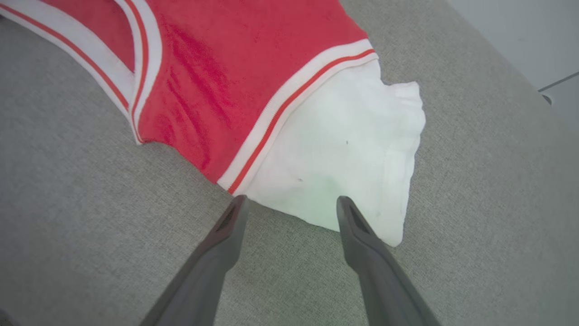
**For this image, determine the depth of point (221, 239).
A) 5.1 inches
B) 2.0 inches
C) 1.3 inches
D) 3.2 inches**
D)

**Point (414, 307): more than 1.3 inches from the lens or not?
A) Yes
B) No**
A)

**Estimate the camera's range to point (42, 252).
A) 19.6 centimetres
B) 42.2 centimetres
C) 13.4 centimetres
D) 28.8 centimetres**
C)

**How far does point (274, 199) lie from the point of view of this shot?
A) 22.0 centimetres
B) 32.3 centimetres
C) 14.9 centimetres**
C)

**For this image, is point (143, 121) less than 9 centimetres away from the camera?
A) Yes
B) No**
B)

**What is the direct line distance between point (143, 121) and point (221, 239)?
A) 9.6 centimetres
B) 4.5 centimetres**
A)

